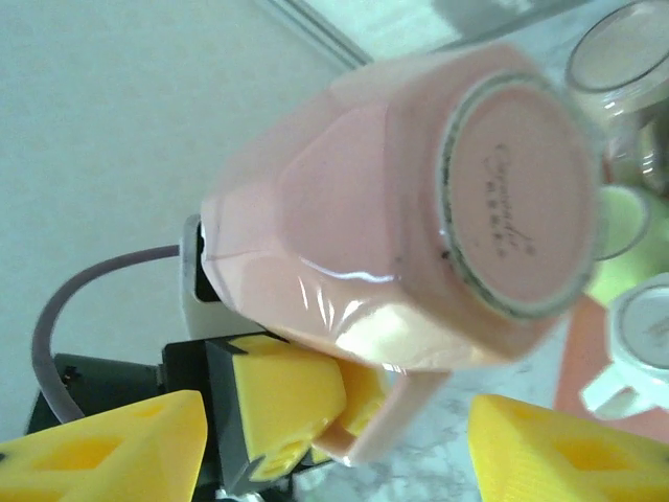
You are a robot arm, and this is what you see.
To shift the view from the pink mug at [408, 229] toward the white mug at [642, 311], should the camera pan left or right?
(A) right
(B) left
A
Measuring the gap starting at the gripper and ending at the green mug at [635, 251], which direction would the ruler point, from the camera's view, right or left?
(A) right
(B) left
A
Suppose the pink mug at [408, 229] gets packed so it sits right over the white mug at [642, 311]. In the photo, does the pink mug at [408, 229] move left or right?
(A) left
(B) right
B
Does the green mug at [635, 251] fall inside the left half of the frame?
(A) no
(B) yes
A
If the photo were a map with north at the top, would the pink mug at [408, 229] be south of the white mug at [642, 311]?
(A) no
(B) yes
A
Rebuilding this photo as paper cutout layers, should the white mug at [642, 311] be placed behind the pink mug at [408, 229]?
(A) yes
(B) no
A
